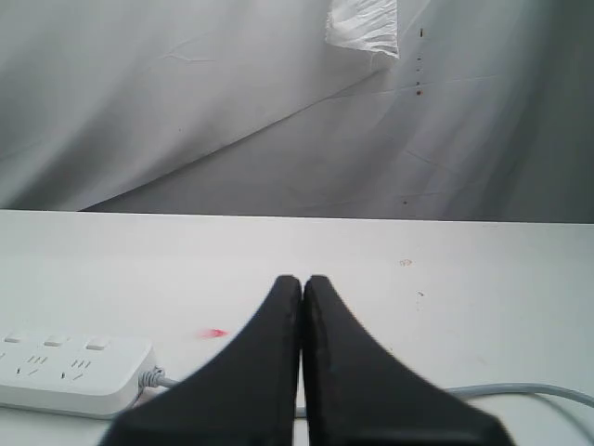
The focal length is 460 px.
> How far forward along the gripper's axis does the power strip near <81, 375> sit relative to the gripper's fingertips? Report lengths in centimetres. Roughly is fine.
The power strip near <81, 375> is 21 cm ahead.
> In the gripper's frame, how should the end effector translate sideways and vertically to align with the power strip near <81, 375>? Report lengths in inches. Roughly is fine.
Move the gripper 7 in left and 8 in down.
